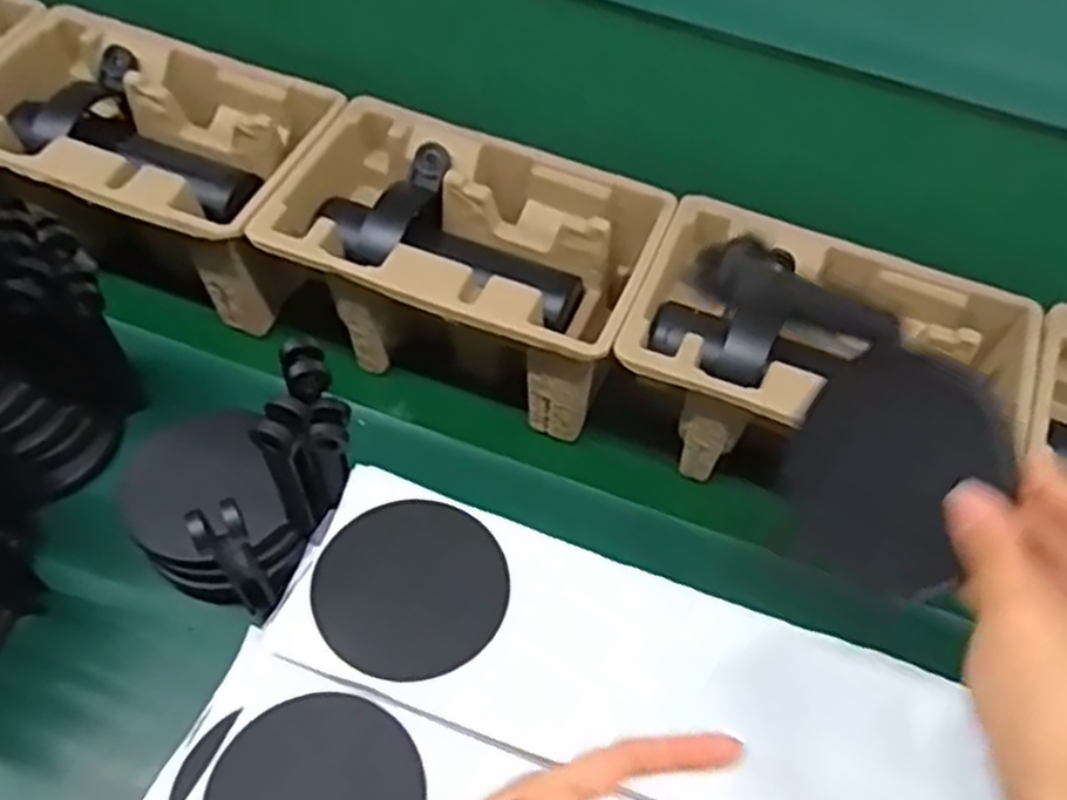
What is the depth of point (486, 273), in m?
0.54
